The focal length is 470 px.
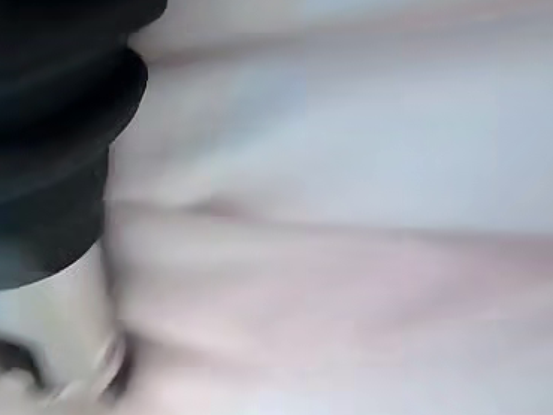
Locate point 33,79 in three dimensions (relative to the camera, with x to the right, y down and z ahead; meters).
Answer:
(-0.026, -0.014, 0.048)

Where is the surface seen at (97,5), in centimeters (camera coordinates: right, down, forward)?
(-2.0, -2.3, 5.0)

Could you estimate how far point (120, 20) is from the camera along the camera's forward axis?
0.054 metres

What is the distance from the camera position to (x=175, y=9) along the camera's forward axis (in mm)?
66

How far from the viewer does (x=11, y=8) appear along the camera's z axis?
0.143 feet

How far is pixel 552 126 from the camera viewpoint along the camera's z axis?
3.04 inches

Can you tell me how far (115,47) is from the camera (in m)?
0.057

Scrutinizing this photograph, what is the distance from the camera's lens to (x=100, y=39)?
5.3 centimetres

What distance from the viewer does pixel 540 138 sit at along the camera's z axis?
0.254 ft

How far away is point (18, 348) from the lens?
0.258 feet

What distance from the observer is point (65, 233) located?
0.067 metres
